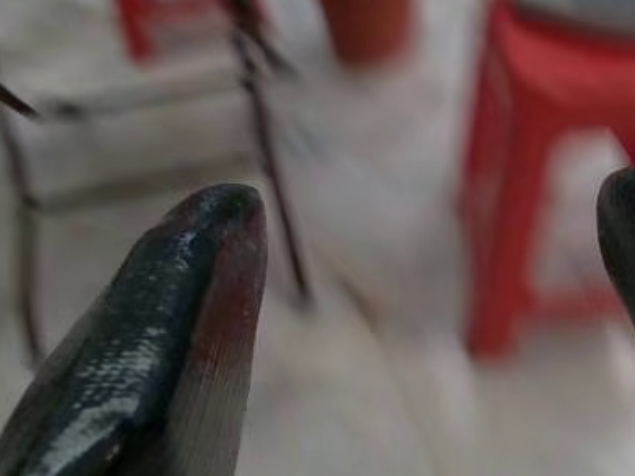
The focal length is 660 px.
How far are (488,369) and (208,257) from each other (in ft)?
3.070

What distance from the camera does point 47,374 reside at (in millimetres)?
62

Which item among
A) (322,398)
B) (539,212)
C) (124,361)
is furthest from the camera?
(322,398)

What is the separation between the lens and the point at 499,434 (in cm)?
89.7

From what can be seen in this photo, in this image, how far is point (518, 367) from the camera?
947 mm

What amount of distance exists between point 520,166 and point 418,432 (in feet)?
1.298

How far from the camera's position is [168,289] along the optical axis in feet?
0.220

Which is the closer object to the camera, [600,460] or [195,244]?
[195,244]

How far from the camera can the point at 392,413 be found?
938mm

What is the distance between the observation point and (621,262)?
0.092 m

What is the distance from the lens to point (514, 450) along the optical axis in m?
0.882

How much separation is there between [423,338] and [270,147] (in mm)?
384

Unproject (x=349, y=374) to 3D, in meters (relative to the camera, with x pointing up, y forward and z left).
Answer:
(-0.198, 0.984, -0.046)

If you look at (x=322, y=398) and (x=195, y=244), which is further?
(x=322, y=398)

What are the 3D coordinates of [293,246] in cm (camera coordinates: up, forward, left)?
(-1.1, 105.4, 4.0)

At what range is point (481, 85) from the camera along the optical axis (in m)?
0.935

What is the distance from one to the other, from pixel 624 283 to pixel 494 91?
0.743m

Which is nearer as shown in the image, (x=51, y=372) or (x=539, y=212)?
(x=51, y=372)

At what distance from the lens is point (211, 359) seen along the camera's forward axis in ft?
0.231

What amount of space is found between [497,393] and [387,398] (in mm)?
156

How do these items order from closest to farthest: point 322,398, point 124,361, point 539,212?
point 124,361
point 539,212
point 322,398

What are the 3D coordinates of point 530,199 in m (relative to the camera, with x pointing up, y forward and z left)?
(0.048, 0.788, -0.257)
